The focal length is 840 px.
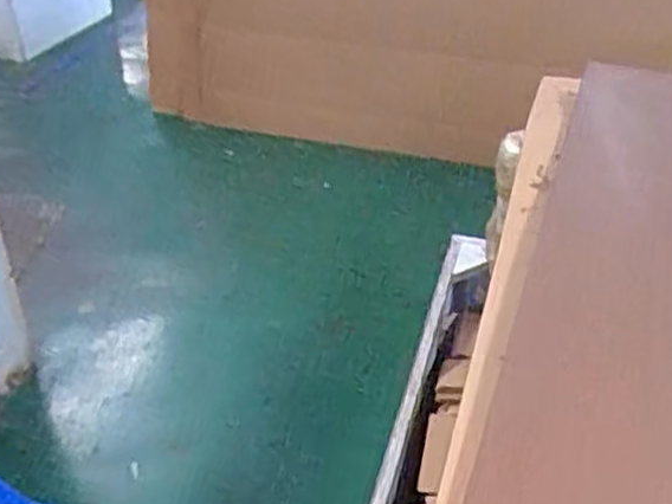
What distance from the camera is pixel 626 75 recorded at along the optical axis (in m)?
1.233

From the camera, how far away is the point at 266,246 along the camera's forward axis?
87.24 inches

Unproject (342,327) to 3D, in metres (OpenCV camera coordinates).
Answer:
(0.017, 0.179, 2.029)

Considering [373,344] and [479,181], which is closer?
[373,344]

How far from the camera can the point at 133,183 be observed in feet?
8.000

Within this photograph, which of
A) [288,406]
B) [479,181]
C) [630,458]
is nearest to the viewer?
[630,458]

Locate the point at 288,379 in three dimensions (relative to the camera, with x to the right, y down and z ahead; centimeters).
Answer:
(-10.7, 29.3, 198.5)

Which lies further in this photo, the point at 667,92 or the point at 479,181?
the point at 479,181

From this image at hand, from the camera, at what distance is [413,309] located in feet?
6.604

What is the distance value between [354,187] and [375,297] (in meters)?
0.342

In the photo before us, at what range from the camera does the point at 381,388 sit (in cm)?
188.5

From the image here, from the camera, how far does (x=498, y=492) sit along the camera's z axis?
1210 mm

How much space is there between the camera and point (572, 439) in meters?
1.193

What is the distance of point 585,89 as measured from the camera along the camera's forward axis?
4.142ft

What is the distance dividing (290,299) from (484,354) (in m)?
0.879

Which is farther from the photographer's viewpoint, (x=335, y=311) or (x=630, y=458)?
(x=335, y=311)

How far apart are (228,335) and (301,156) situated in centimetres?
53.3

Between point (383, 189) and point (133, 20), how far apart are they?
1.146 metres

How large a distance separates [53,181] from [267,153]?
565 mm

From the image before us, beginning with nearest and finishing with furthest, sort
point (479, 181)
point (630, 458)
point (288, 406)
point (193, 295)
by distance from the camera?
point (630, 458) < point (288, 406) < point (193, 295) < point (479, 181)

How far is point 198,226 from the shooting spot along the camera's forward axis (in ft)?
7.684

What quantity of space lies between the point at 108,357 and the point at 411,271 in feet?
2.396

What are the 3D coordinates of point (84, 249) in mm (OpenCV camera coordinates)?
(-628, -9, 2239)
